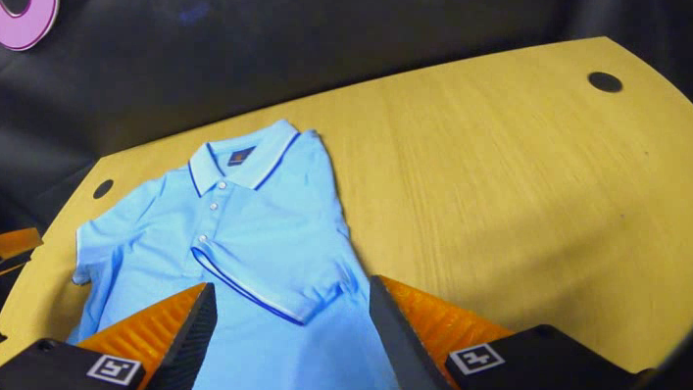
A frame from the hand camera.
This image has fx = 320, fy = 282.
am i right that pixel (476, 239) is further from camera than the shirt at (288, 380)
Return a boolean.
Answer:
true
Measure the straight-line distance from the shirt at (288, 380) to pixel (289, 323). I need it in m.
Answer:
0.053 m
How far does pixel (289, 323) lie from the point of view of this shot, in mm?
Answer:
221 mm
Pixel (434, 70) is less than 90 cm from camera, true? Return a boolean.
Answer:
true
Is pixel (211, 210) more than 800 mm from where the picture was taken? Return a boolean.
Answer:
false
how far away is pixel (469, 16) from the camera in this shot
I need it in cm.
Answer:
36.3 cm
